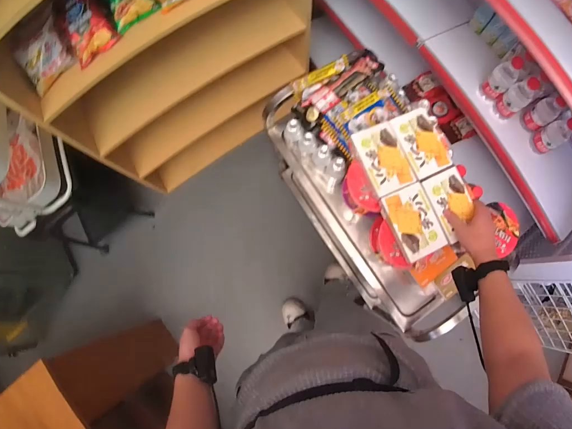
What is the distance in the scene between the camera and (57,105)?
2.343 ft

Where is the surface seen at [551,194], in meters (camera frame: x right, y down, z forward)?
(0.720, -0.040, 0.728)

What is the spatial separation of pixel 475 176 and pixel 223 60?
3.071 ft

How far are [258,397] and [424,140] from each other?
59.2 cm

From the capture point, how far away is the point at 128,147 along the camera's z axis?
1.174 metres

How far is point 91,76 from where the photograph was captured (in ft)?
2.375

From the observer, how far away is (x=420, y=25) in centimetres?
81.4

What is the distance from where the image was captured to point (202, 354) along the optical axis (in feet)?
1.911

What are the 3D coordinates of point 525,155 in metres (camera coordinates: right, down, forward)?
(0.636, -0.150, 0.742)

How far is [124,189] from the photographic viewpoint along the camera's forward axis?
151.9cm

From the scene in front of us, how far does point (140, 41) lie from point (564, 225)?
1256mm

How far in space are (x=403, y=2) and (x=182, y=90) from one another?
77.1cm

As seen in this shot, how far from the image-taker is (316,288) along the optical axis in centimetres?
152.8

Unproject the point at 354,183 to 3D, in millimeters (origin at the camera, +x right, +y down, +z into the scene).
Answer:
(155, -70, 759)

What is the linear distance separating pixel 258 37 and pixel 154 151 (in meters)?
0.599

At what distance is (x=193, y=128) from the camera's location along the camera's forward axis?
1.278 meters

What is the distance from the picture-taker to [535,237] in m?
0.993
